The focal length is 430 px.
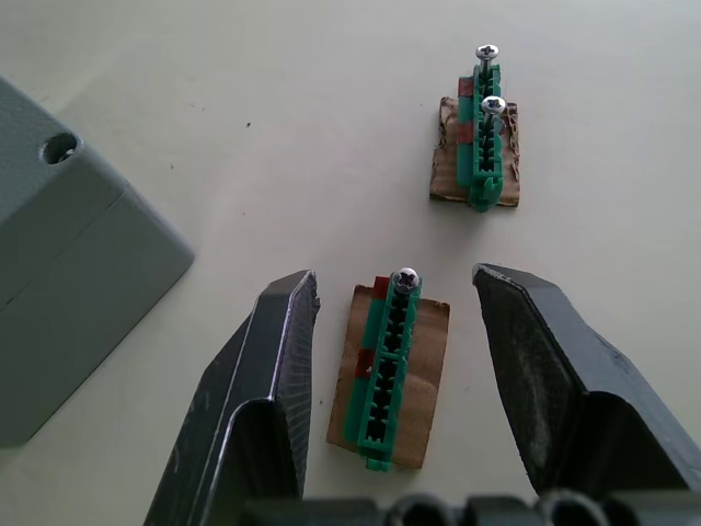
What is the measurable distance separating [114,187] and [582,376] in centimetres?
10.1

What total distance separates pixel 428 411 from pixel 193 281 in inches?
3.12

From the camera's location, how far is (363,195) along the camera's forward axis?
0.138 metres

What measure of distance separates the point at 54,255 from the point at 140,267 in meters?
0.025

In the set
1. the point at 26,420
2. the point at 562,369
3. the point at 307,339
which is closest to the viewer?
the point at 562,369

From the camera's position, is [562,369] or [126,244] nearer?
[562,369]

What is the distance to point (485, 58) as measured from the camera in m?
0.127

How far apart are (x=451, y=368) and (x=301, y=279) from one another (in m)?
0.050

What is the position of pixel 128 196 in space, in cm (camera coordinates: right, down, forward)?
(-5.4, -1.5, 10.3)

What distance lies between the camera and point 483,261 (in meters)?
0.126

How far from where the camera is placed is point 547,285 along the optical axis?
0.250ft

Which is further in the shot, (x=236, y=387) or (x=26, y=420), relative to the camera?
(x=26, y=420)

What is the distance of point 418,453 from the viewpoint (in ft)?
0.350

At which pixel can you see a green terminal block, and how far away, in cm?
[387,377], 10.7 cm

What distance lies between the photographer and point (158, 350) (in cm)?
12.6

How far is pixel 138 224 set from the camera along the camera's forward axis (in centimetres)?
11.1

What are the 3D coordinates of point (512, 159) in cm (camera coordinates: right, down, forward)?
(5.2, -3.2, 13.7)

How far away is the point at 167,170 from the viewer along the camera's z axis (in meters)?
0.147
